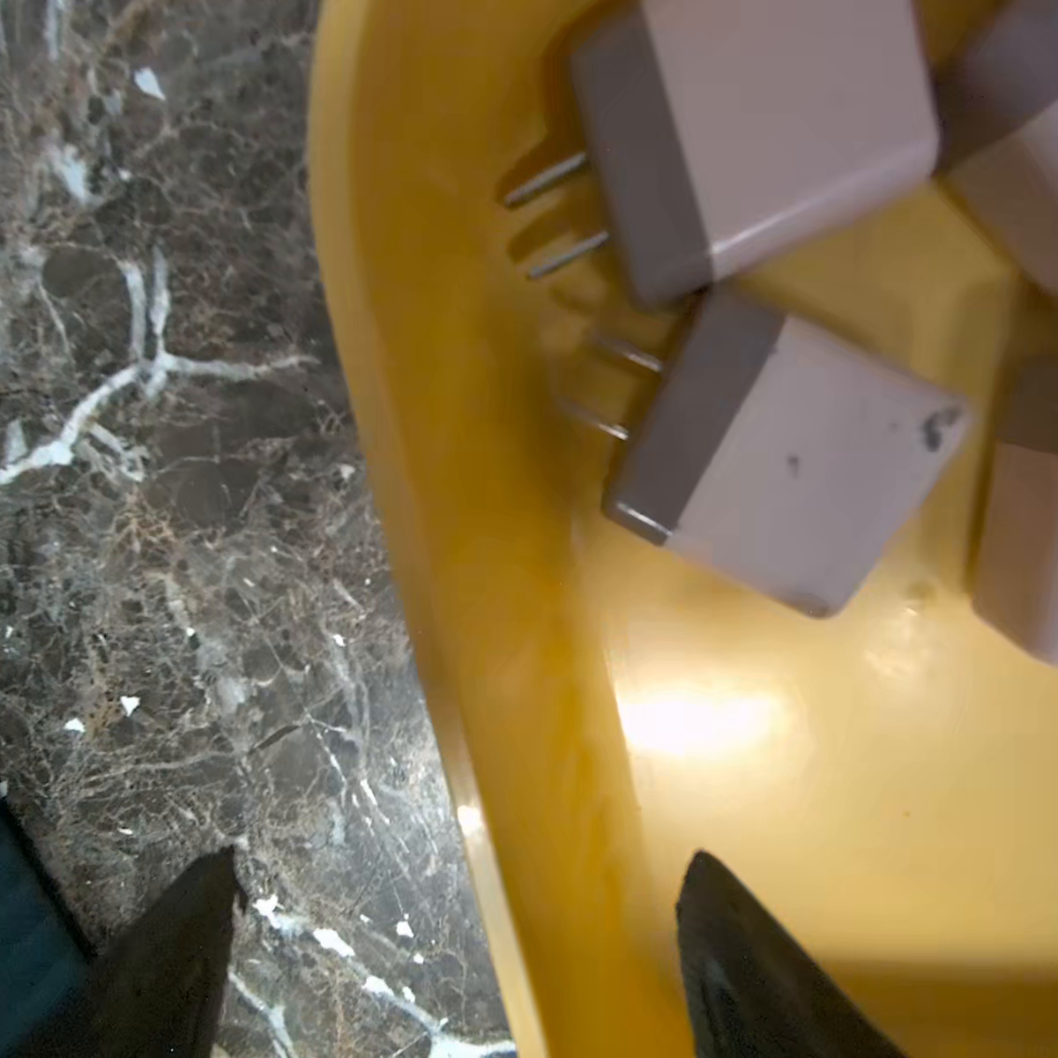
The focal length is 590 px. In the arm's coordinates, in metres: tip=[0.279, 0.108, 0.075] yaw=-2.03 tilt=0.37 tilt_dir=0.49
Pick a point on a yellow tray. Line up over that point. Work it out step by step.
Yellow tray: at (1019, 839)
Spot straight below the gripper: (526, 686)
Offset right in the image ≈ 0.109 m
Offset up in the image ≈ -0.019 m
Image right, in the arm's axes = (cos(yaw), sin(yaw)) = (cos(-2.03), sin(-2.03)) = (-0.443, -0.896)
Image up, in the arm's axes = (-sin(yaw), cos(yaw)) = (0.896, -0.443)
Move = offset right × image right + offset up × image up = 0.109 × (-0.443, -0.896) + (-0.019) × (0.896, -0.443) = (-0.065, -0.089) m
New position = tip + move = (0.279, 0.108) + (-0.065, -0.089) = (0.214, 0.019) m
Length of the move = √((-0.065)² + (-0.089)²) = 0.110 m
Lined up before the move (within 0.02 m)? 0.110 ≥ 0.02, so no
